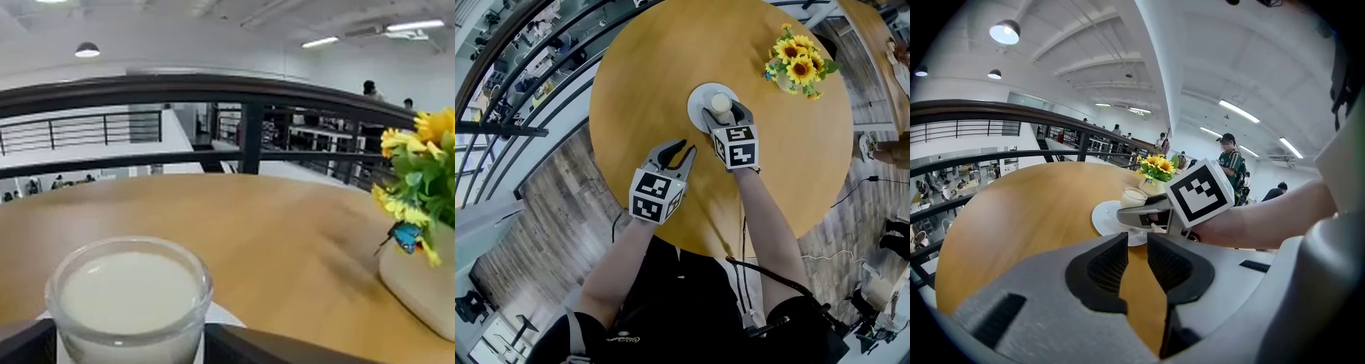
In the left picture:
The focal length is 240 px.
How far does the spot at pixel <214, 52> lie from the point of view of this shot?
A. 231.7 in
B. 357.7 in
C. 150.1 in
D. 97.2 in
A
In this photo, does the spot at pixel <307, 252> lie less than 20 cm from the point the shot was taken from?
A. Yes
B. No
B
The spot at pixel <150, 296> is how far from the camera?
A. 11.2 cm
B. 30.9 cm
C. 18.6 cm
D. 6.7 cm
D
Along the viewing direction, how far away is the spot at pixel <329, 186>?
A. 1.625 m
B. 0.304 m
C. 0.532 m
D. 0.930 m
C
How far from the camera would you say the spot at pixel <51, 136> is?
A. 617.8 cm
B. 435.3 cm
B
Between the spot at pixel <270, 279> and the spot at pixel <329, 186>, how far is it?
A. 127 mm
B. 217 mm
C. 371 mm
C
